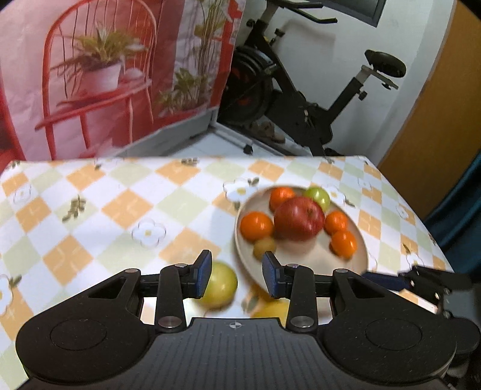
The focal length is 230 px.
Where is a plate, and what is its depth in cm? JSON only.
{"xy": [304, 255], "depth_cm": 29.0}
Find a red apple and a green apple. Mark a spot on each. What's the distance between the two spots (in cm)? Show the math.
Red apple: at (299, 217), depth ~ 25.9 cm
Green apple: at (221, 285), depth ~ 20.7 cm
Offset in the image plane ~ 10.8 cm
Depth offset = 25.9 - 20.7 = 5.2 cm
Total distance = sqrt(offset in the image plane**2 + depth offset**2) = sqrt(10.8**2 + 5.2**2) = 12.0 cm
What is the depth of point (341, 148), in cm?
136.8
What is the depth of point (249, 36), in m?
0.977
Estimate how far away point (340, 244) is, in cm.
28.7
